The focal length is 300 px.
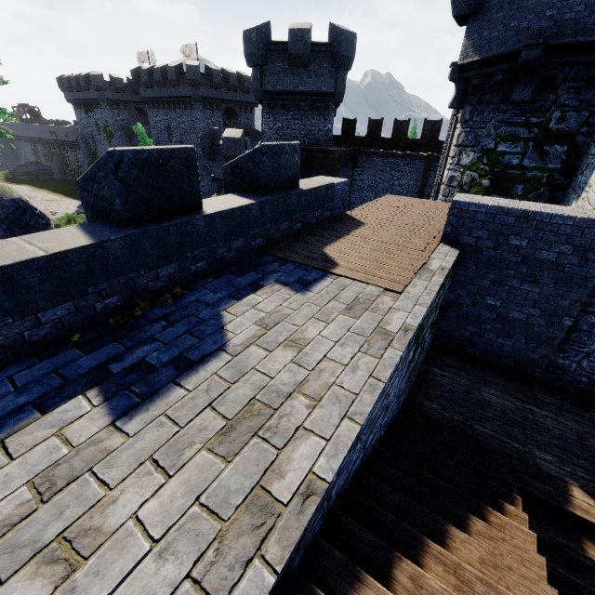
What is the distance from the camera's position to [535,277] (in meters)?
6.47

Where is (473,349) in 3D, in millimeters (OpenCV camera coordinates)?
(4647, 1361, 7848)

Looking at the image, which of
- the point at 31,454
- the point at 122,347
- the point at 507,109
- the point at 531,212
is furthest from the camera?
the point at 507,109

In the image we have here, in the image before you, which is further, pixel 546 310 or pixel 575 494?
pixel 546 310

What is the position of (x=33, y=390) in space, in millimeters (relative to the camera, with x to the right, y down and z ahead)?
(-2615, 915, 2941)

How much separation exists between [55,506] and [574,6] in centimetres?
1351

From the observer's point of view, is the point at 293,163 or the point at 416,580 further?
the point at 293,163

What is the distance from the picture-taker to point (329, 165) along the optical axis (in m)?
22.4

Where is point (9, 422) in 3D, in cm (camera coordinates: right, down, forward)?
(-253, 110, 262)

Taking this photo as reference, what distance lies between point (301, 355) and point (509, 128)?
1096cm

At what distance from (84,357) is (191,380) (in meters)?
1.34

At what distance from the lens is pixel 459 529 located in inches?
118

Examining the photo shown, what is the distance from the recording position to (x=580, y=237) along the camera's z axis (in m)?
5.80

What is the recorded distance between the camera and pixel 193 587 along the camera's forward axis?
1752 millimetres

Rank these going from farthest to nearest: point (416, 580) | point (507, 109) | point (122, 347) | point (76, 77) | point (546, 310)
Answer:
point (76, 77) > point (507, 109) > point (546, 310) > point (122, 347) > point (416, 580)

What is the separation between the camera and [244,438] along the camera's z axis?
102 inches

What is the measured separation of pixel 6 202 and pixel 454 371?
2309 cm

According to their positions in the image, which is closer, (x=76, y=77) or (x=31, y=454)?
(x=31, y=454)

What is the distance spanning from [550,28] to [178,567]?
13.0m

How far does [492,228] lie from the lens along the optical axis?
6547 mm

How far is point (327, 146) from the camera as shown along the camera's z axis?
71.0 feet

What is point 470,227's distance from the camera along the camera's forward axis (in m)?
6.77

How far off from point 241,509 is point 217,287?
340cm
